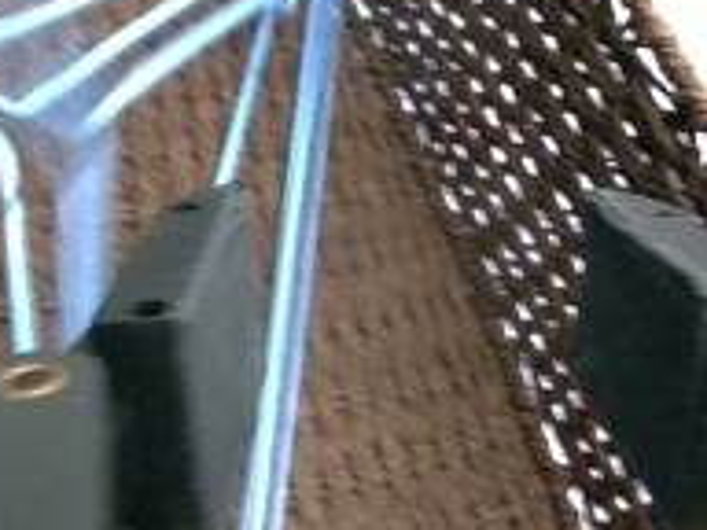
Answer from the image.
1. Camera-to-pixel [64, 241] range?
Measured from the camera, pixel [64, 241] is 23.8 centimeters away.
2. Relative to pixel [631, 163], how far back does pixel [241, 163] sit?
Along the viewing axis, pixel [241, 163] lies beyond pixel [631, 163] by 4.7 centimeters.
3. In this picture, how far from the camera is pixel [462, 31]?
Pixel [462, 31] sits 29.6 centimeters from the camera.
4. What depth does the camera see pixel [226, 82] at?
Pixel [226, 82] appears at a camera distance of 30.3 centimeters.
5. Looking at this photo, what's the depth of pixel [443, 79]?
From the lens, pixel [443, 79] is about 30.9 centimeters away.
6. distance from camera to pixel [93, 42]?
Pixel [93, 42] appears at a camera distance of 28.4 centimeters.
